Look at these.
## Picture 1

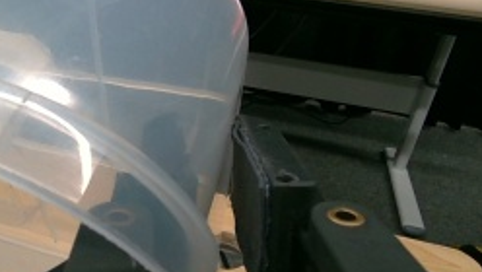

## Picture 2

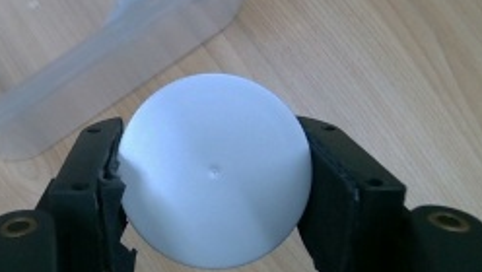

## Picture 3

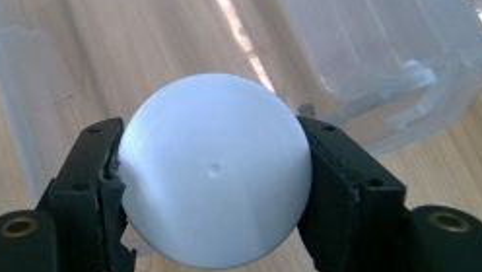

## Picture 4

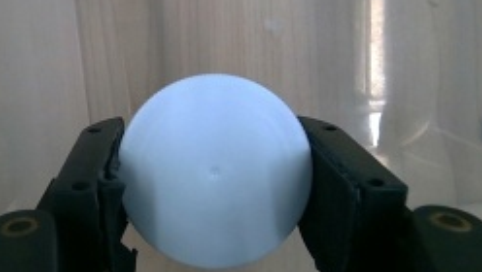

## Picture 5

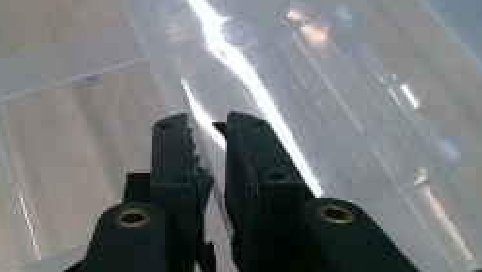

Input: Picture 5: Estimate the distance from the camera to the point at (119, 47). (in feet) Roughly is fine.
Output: approx. 1 foot
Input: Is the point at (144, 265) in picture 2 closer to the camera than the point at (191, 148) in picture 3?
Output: no
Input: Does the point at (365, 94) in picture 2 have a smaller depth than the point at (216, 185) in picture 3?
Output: no
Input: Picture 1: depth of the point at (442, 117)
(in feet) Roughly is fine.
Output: approx. 7 feet
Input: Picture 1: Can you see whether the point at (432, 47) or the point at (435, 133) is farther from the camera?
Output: the point at (435, 133)
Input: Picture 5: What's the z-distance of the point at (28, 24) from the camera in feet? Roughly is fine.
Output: approx. 1 foot
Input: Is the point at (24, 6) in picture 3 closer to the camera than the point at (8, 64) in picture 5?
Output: yes
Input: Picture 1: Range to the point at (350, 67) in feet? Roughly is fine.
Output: approx. 6 feet
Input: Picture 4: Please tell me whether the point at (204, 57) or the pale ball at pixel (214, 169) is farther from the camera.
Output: the point at (204, 57)
